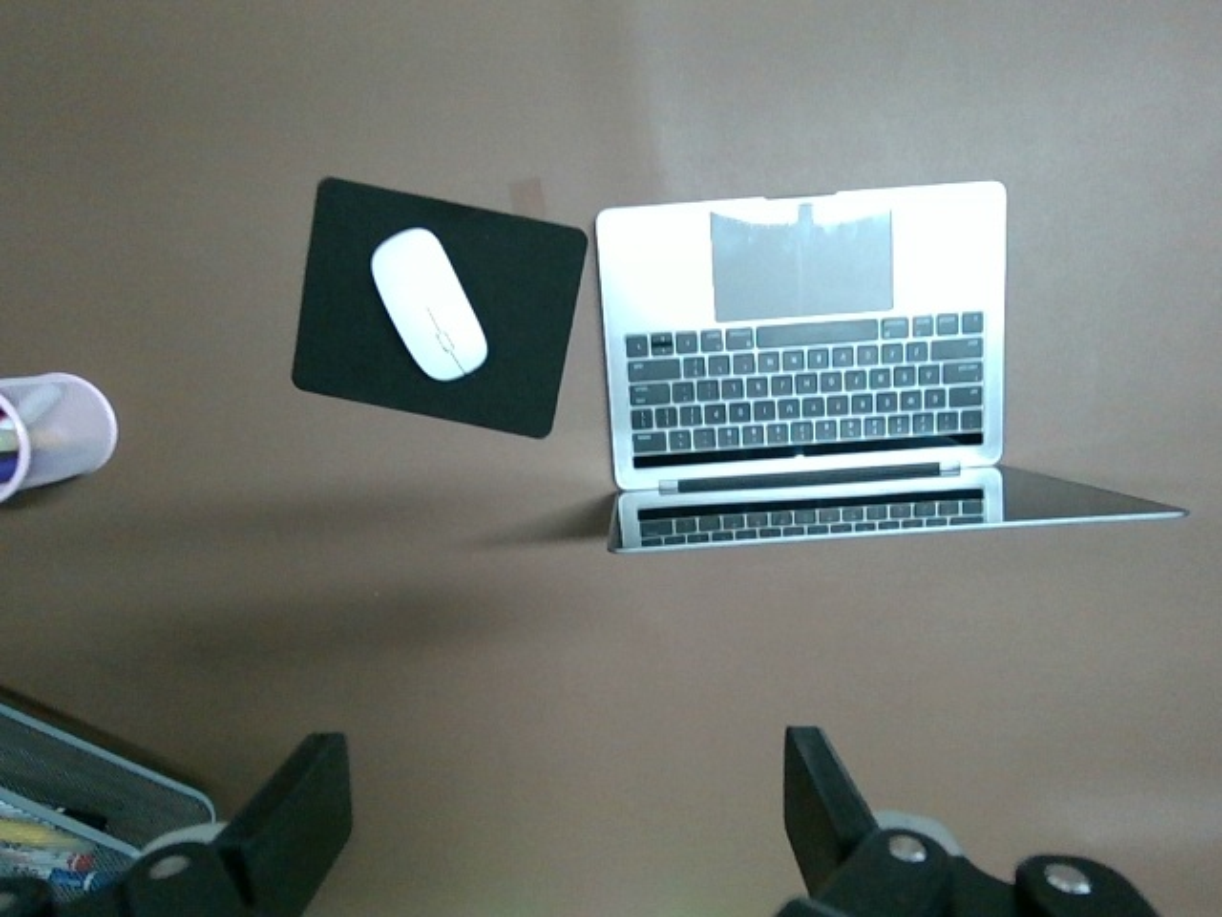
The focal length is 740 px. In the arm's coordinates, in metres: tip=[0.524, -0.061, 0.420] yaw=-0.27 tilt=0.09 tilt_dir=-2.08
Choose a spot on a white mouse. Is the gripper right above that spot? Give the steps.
White mouse: at (422, 295)
Going straight down, the gripper lands at: (615, 452)
Error right in the image ≈ -0.138 m
Error up in the image ≈ 0.121 m
Image right, in the arm's axes = (cos(yaw), sin(yaw)) = (cos(-0.27), sin(-0.27)) = (0.964, -0.267)
Image up, in the arm's axes = (-sin(yaw), cos(yaw)) = (0.267, 0.964)
Move = error right × image right + error up × image up = -0.138 × (0.964, -0.267) + 0.121 × (0.267, 0.964) = (-0.101, 0.153) m
Goal = tip + move = (0.524, -0.061) + (-0.101, 0.153) = (0.423, 0.092) m
Length of the move = √((-0.101)² + 0.153²) = 0.183 m
Lined up (within 0.02 m)? 0.183 ≥ 0.02, so no
